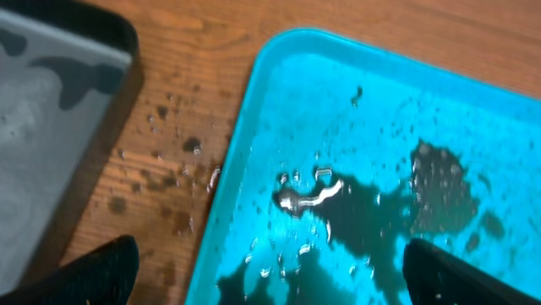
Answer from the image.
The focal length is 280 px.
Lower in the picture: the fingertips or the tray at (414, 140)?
the fingertips

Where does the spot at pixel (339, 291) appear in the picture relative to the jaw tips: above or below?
below

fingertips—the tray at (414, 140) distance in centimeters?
18.4

